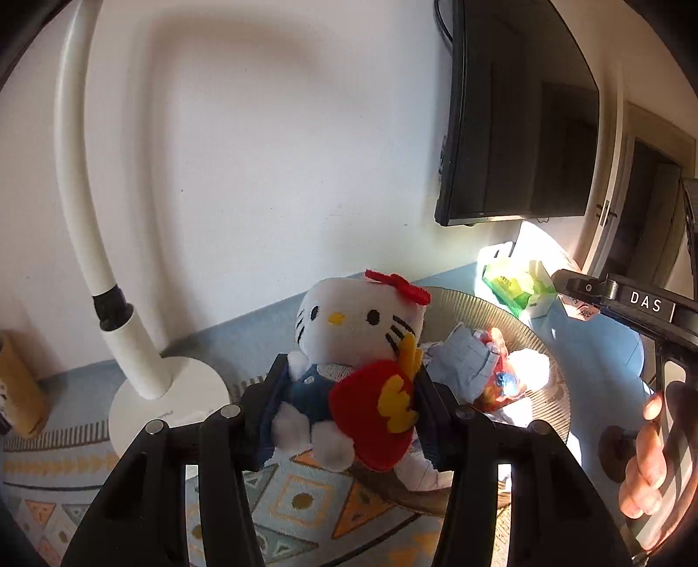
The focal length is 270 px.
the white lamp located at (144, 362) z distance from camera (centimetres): 20.4
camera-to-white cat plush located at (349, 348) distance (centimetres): 9.5
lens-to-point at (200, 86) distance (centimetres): 17.3
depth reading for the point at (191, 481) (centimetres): 17.2
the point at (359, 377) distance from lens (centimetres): 8.4
